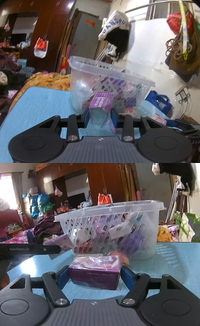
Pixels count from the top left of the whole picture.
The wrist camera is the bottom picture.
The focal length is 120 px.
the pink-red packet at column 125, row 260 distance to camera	23.4 cm
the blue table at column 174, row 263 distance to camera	21.2 cm
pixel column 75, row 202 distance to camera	299.3 cm
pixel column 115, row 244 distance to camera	27.0 cm
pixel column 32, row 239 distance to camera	97.9 cm
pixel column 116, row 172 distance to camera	205.7 cm
